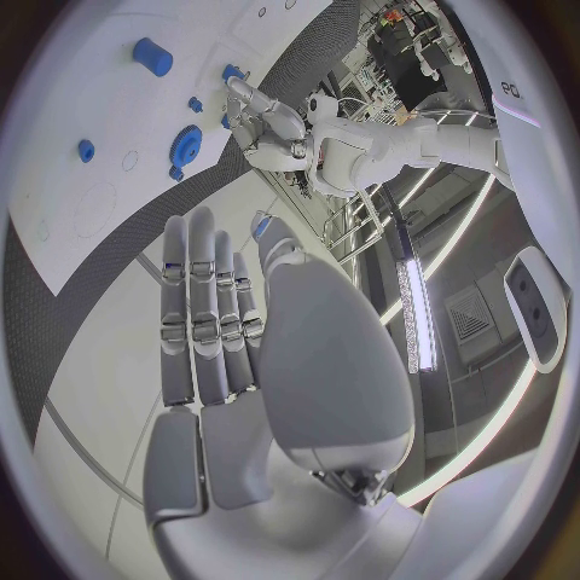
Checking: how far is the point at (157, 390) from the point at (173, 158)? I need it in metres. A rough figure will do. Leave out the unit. 1.21
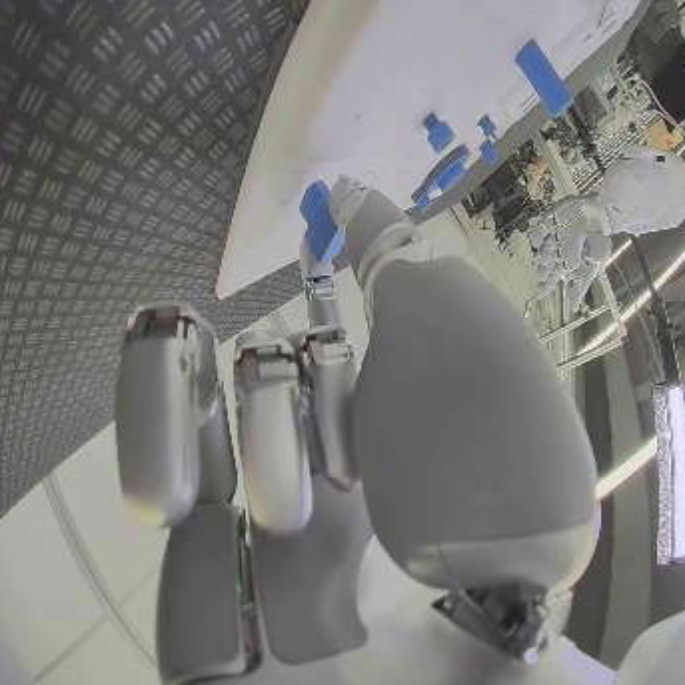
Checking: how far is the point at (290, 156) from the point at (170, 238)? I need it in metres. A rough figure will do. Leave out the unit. 0.06
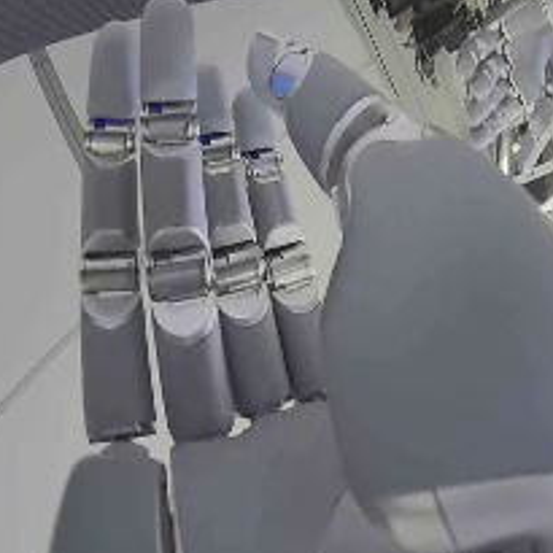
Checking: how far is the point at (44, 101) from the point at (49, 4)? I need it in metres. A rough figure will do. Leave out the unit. 0.85
